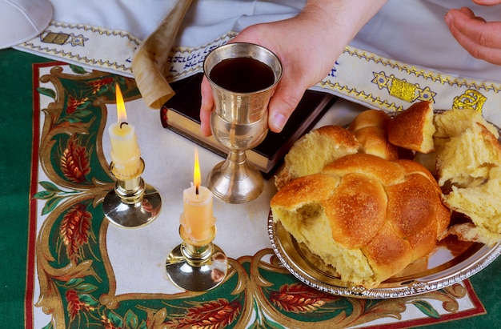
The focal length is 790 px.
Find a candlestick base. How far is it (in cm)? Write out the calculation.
Position in the image: (131, 202)
Edge pixels: (103, 211), (158, 193)
Apparent span = sqrt((158 - 103)^2 + (211 - 193)^2) = 58 px
True span ≈ 5.8 cm
Depth = focal length * true span / apparent span = 790 * 5.8 / 58 = 79.0 cm
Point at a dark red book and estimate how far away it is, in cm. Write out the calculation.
Position in the image: (262, 153)
Edge pixels: (160, 113), (309, 130)
Apparent span = sqrt((309 - 160)^2 + (130 - 113)^2) = 150 px
True span ≈ 15.9 cm
Depth = focal length * true span / apparent span = 790 * 15.9 / 150 = 83.7 cm
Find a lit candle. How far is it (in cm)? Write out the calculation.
Position in the image: (198, 209)
Edge pixels: (194, 149), (200, 244)
Apparent span = sqrt((200 - 194)^2 + (244 - 149)^2) = 95 px
True span ≈ 8.1 cm
Depth = focal length * true span / apparent span = 790 * 8.1 / 95 = 67.4 cm
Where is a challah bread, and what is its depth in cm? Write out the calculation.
Position in the image: (365, 216)
Edge pixels: (272, 211), (448, 219)
Apparent span = sqrt((448 - 272)^2 + (219 - 211)^2) = 176 px
True span ≈ 15.6 cm
Depth = focal length * true span / apparent span = 790 * 15.6 / 176 = 70.0 cm
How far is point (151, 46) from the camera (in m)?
0.898
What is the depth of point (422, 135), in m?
0.759
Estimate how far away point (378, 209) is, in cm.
69.1
